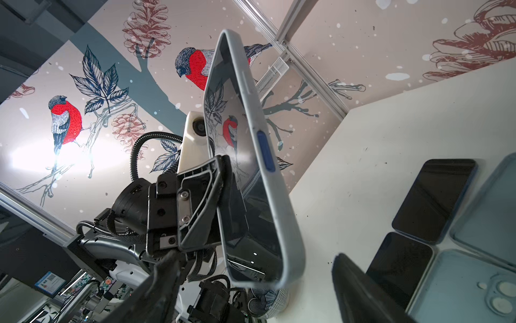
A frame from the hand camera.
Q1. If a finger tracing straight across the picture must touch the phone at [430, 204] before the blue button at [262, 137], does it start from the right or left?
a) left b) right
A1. b

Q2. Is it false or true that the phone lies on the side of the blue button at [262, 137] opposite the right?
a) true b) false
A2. b

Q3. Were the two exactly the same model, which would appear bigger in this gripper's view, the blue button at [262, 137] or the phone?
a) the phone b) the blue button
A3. b

